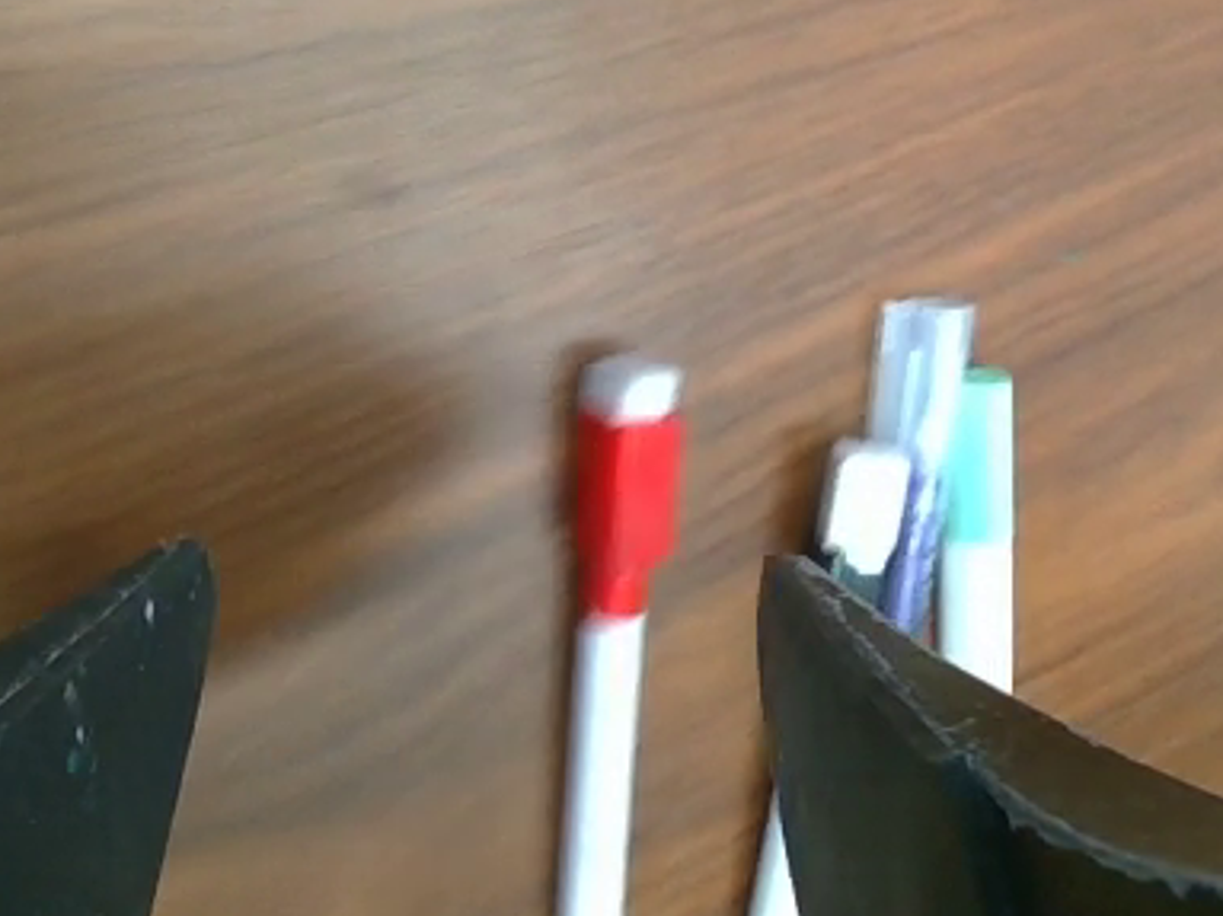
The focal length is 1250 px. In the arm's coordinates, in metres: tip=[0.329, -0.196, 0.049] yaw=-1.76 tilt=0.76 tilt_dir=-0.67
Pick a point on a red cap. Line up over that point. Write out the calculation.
Red cap: at (630, 429)
Where the gripper would land: (381, 495)
Offset right in the picture ≈ 0.035 m
Offset up in the picture ≈ 0.010 m
Picture right, in the arm's axes = (cos(yaw), sin(yaw)) = (cos(-1.76), sin(-1.76)) = (-0.188, -0.982)
Picture up, in the arm's axes = (-sin(yaw), cos(yaw)) = (0.982, -0.188)
Move = offset right × picture right + offset up × picture up = 0.035 × (-0.188, -0.982) + 0.010 × (0.982, -0.188) = (0.003, -0.036) m
New position = tip + move = (0.329, -0.196) + (0.003, -0.036) = (0.332, -0.232) m
Distance to move = √(0.003² + (-0.036)²) = 0.036 m
Lined up before the move (within 0.02 m)? 0.036 ≥ 0.02, so no
